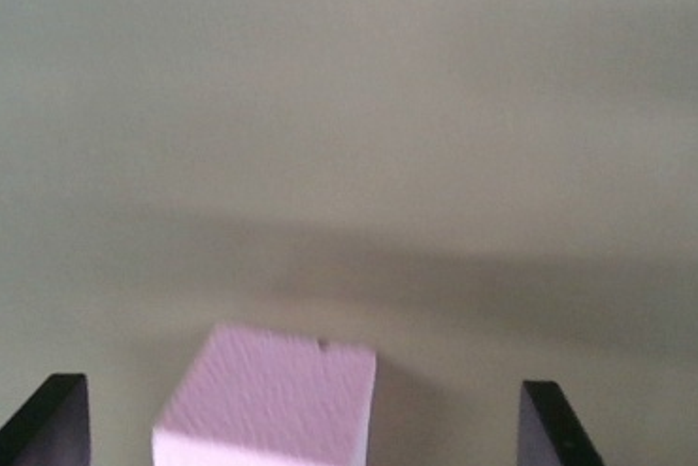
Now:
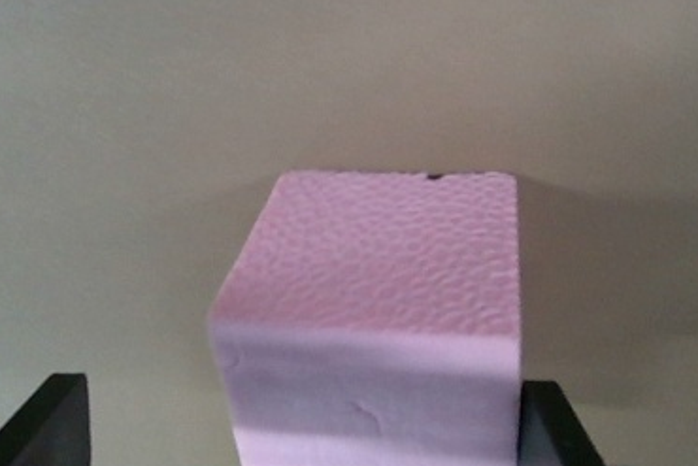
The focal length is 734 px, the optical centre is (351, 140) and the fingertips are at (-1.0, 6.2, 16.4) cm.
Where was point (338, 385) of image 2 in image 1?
out of view
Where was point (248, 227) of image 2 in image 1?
[187, 361]
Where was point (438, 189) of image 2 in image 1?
[323, 354]
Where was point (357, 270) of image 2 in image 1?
[257, 409]
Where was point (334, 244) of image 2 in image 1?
[245, 386]
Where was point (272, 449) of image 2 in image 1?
out of view
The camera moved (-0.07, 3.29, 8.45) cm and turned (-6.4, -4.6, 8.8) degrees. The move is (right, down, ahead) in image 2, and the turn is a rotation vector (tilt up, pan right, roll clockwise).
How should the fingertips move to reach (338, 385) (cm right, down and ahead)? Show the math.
In image 1: out of view, so can't triangulate
Depth by eye ≈ 14.0 cm
Right of the camera = (x - centre x) × depth / focal length = (338 - 351) × 14.0 / 734 = -0.2 cm
Down from the camera = (y - centre y) × depth / focal length = (385 - 140) × 14.0 / 734 = 4.7 cm
From the fingertips = (right, down, depth) - fingertips = (-0.2, 4.7, 14.0) - (-1.0, 6.2, 16.4) = (0.8, -1.5, -2.4) cm
Between the fingers? maybe
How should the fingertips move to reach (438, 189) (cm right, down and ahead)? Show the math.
In image 1: (323, 354)
Lens distortion: small
Corrected for the turn = (323, 354) rotated by (6.4, 4.6, -8.8) degrees = (408, 265)
Disparity in y = 265 - 189 = 76 px
Pixels from centre = 265 - 140 = 125 px
Depth = (focal length × move down - pixels from centre × move ahead) / disparity = (734 × 3.29 - 125 × 8.45) / 76 = (2414.86 - 1056.25) / 76 = 1358.61 / 76 = 17.9 cm
Right of the camera = (x - centre x) × depth / focal length = (438 - 351) × 17.9 / 734 = 2.1 cm
Down from the camera = (y - centre y) × depth / focal length = (189 - 140) × 17.9 / 734 = 1.2 cm
From the fingertips = (right, down, depth) - fingertips = (2.1, 1.2, 17.9) - (-1.0, 6.2, 16.4) = (3.1, -5.0, 1.5) cm
Between the fingers? no
